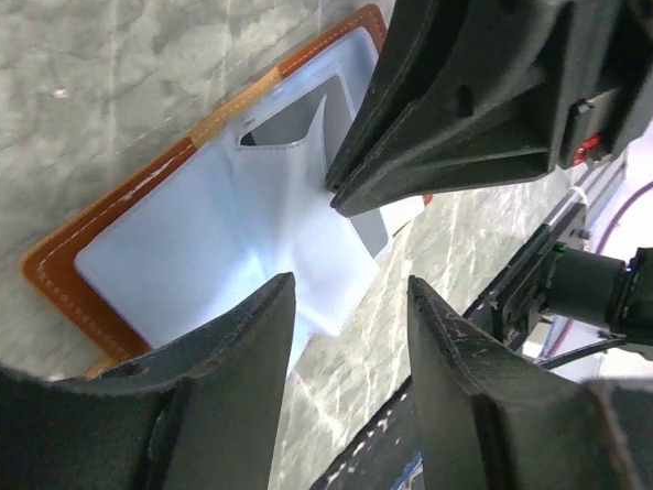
whats the distance to the brown card holder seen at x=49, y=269 from the gripper fingers
Give it in mm. -> 83mm
